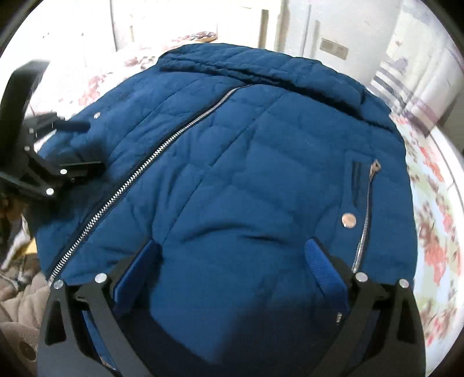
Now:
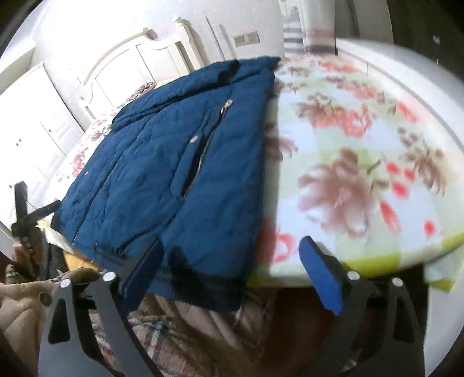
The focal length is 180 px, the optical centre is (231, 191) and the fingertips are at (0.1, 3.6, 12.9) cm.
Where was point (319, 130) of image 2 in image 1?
[426, 266]
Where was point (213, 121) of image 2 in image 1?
[367, 190]
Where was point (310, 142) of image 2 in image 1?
[421, 280]
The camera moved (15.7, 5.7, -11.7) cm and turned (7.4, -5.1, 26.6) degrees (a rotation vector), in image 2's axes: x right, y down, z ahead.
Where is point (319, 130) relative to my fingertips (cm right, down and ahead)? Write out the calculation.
In image 1: (426, 266)
Lens distortion: too large to triangulate
Estimated depth ~ 18.7 cm
Right of the camera ~ 10.4 cm
Down from the camera ~ -7.2 cm
From the fingertips = (right, down, depth) - fingertips = (10.4, -7.2, 18.7) - (0.1, 3.6, 12.9) = (10.3, -10.8, 5.8) cm
Between the fingers? no
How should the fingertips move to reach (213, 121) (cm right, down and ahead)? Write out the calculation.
In image 1: (367, 190)
Lens distortion: too large to triangulate
Estimated depth ~ 24.4 cm
Right of the camera ~ -2.5 cm
Down from the camera ~ -10.0 cm
From the fingertips = (right, down, depth) - fingertips = (-2.5, -10.0, 24.4) - (0.1, 3.6, 12.9) = (-2.6, -13.6, 11.5) cm
Between the fingers? no
